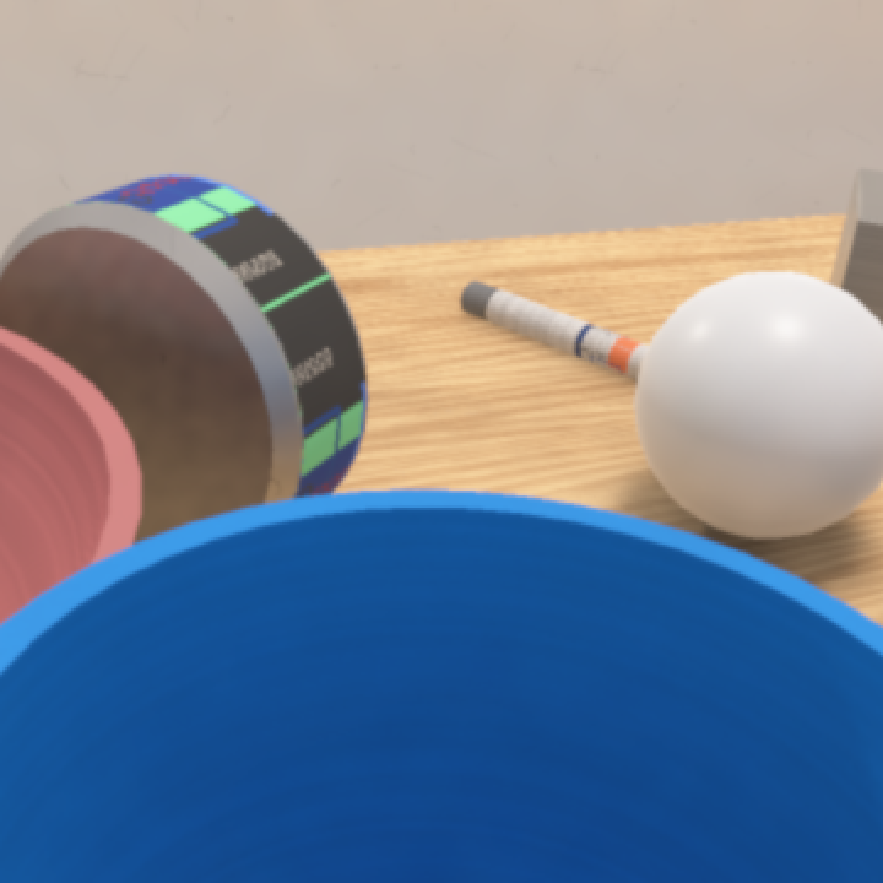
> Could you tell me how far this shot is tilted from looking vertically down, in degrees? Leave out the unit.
62
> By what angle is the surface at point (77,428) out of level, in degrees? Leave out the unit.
74
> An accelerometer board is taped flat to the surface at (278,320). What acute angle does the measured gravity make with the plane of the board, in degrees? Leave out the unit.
38
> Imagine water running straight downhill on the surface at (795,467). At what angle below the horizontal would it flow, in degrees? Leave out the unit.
90
